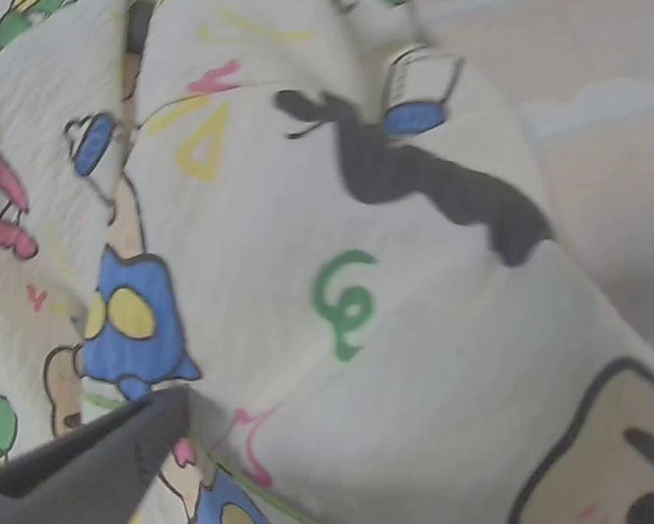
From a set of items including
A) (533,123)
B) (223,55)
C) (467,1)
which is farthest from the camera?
(467,1)

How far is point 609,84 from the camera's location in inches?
3.92

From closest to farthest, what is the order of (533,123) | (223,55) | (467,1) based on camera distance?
(223,55)
(533,123)
(467,1)

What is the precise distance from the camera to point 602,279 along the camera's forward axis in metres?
0.09

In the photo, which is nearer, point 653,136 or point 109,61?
point 653,136

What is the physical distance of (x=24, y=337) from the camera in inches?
4.79

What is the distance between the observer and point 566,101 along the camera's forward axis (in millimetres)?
106

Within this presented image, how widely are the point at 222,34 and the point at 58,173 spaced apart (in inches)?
2.79

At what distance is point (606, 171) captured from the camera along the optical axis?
9.3 cm

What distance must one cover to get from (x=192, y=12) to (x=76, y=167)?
6.0cm

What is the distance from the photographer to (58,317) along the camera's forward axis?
12.2cm

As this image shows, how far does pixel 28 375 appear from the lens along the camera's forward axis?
11.9cm

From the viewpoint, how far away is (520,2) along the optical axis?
130 mm

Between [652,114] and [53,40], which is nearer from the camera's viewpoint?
[652,114]

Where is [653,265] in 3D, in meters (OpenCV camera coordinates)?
(0.078, 0.004, 0.080)

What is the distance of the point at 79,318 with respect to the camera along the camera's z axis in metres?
0.12

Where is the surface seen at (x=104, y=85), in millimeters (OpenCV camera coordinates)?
(-72, -54, 112)

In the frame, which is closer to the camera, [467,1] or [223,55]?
[223,55]

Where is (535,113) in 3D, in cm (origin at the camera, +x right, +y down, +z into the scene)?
(6.6, -4.5, 11.0)

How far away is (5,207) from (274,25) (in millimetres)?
110

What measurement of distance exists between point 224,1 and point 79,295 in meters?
0.10

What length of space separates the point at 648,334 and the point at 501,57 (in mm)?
104

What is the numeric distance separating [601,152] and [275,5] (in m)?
0.10
